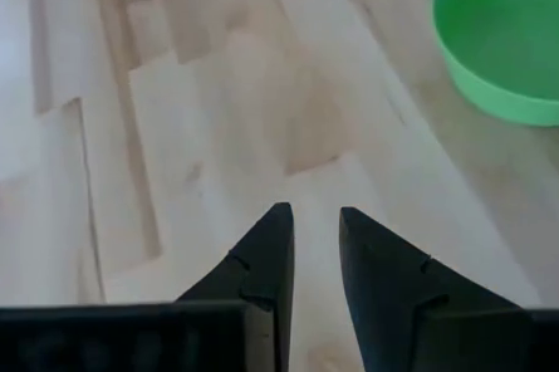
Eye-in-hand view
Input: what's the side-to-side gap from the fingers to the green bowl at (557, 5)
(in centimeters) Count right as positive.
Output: 15.4
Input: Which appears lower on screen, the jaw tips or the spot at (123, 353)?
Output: the spot at (123, 353)
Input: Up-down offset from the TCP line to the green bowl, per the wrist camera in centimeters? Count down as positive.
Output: -5.5
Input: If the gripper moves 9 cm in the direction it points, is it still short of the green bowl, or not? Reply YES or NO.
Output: YES
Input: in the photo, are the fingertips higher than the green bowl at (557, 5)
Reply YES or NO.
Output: NO
